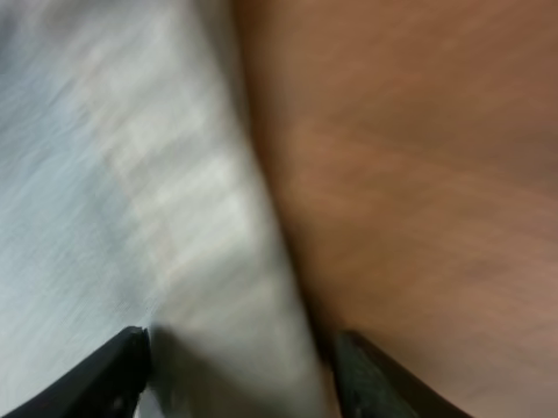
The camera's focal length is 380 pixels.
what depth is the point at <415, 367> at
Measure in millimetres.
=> roughly 96 mm
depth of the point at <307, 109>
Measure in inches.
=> roughly 3.7 in
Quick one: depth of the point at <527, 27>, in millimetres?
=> roughly 85 mm
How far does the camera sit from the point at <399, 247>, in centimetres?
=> roughly 9.4 cm
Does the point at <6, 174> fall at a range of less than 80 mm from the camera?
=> no
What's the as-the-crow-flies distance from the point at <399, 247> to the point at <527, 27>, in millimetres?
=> roughly 54 mm
